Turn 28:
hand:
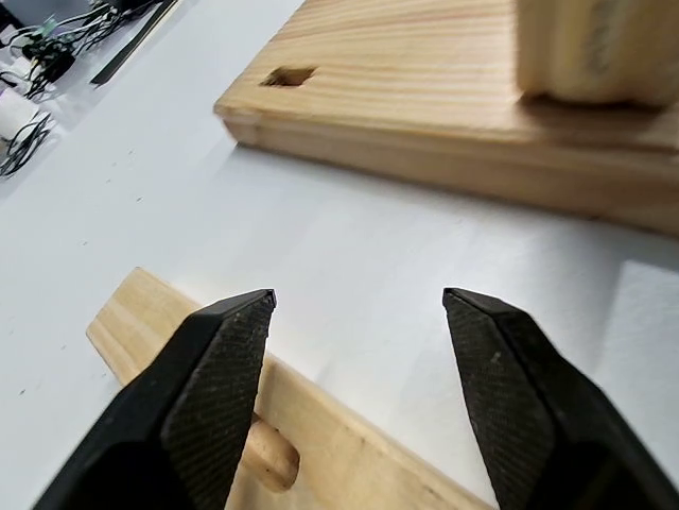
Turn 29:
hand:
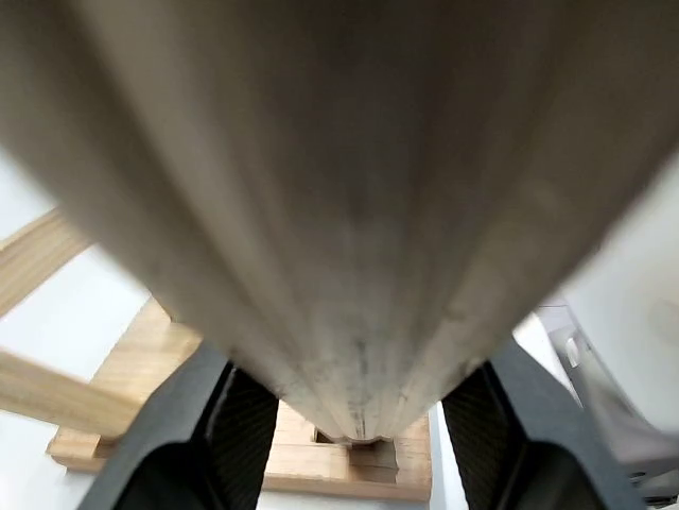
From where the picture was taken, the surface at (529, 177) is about 3.3 centimeters away.
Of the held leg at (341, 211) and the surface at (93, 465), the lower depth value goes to the held leg at (341, 211).
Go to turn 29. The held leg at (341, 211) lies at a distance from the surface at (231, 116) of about 1.4 centimeters.
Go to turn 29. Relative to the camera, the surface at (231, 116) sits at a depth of 2.9 centimeters.
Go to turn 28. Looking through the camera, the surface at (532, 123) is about 10.7 centimeters away.
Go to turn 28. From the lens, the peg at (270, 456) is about 9.6 centimeters away.
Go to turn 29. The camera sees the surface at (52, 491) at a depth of 20.5 centimeters.
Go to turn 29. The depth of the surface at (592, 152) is 3.1 centimeters.
